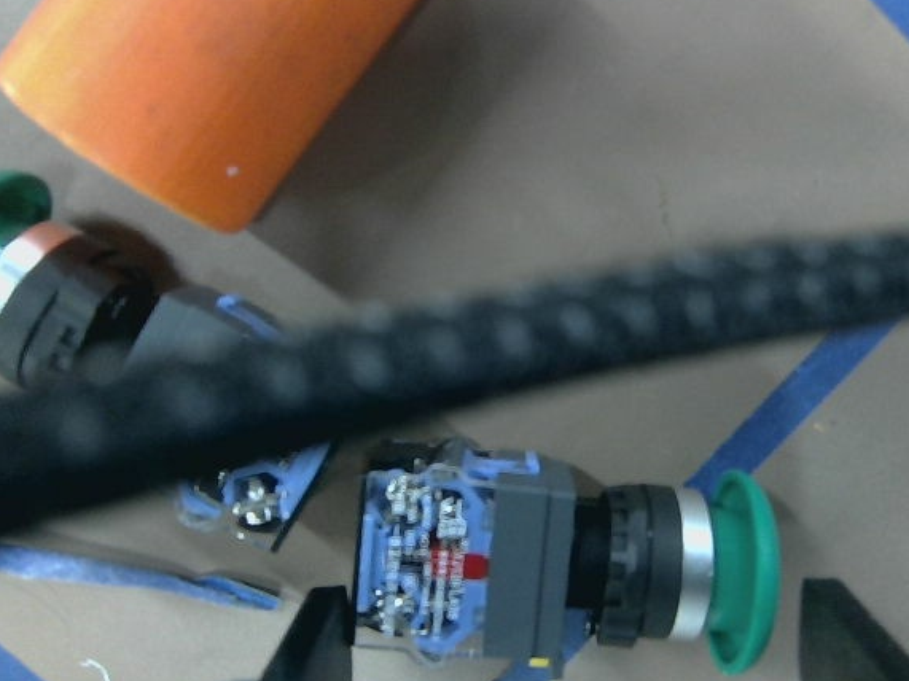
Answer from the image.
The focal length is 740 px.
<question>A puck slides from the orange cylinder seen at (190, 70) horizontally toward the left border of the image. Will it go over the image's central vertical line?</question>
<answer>No.</answer>
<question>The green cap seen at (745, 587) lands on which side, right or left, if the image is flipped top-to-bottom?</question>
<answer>Right.</answer>
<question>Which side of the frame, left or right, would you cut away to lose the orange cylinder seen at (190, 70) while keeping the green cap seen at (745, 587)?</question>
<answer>Left.</answer>
